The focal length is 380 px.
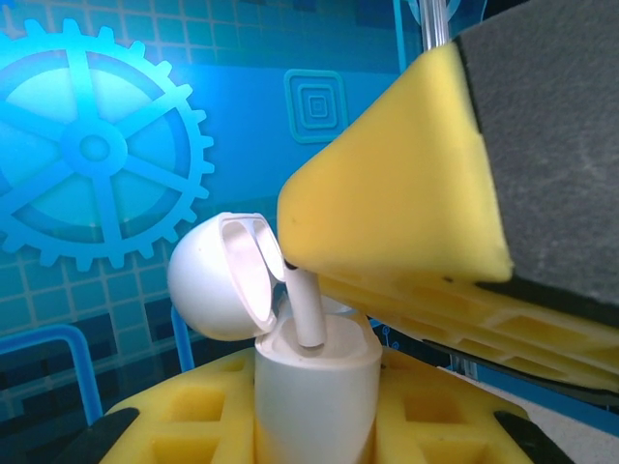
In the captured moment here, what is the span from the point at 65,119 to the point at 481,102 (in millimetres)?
501

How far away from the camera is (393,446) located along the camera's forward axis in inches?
2.09

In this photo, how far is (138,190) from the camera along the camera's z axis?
473 millimetres

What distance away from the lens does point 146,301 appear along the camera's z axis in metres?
0.480

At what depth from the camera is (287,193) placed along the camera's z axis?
0.220 ft

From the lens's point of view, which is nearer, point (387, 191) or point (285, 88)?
point (387, 191)

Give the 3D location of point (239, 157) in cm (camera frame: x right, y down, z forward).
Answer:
(-10.1, -10.7, 54.3)

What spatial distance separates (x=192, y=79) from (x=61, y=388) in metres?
0.414

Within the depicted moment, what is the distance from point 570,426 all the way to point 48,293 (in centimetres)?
74.0

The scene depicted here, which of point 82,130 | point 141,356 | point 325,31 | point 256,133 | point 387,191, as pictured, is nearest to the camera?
point 387,191

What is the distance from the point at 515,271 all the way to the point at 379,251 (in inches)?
0.63

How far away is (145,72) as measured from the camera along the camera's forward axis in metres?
0.473

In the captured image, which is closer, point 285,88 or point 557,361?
point 557,361

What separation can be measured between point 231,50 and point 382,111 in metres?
0.548

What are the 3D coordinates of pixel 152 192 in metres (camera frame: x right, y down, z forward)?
(-0.202, -0.050, 0.482)

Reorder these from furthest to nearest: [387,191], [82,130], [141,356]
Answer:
[141,356] → [82,130] → [387,191]

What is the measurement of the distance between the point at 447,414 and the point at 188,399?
0.046m

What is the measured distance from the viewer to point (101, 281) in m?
0.453

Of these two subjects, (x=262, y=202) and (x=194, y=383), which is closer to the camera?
(x=194, y=383)

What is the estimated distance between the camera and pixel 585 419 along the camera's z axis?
0.582m

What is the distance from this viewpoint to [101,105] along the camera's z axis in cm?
44.8

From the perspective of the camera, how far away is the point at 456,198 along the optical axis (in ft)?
0.137

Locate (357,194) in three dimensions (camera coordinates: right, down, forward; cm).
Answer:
(0.7, -0.5, 5.4)
